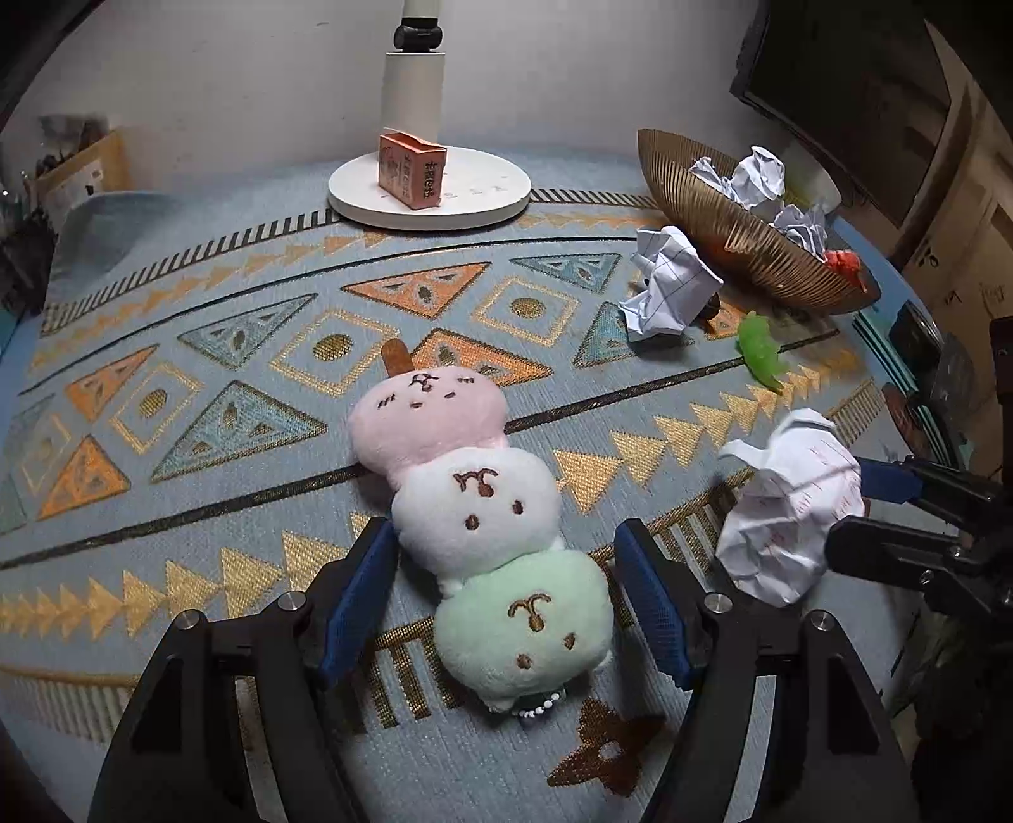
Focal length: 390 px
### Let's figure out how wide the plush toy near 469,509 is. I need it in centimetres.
The plush toy near 469,509 has a width of 5cm.

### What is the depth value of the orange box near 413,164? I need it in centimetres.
The distance from the camera to the orange box near 413,164 is 19cm.

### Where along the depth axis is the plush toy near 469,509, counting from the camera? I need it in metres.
Relative to the camera, the plush toy near 469,509 sits at a depth of 0.10m.

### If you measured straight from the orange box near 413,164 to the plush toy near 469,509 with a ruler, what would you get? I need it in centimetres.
The straight-line distance between the orange box near 413,164 and the plush toy near 469,509 is 20cm.

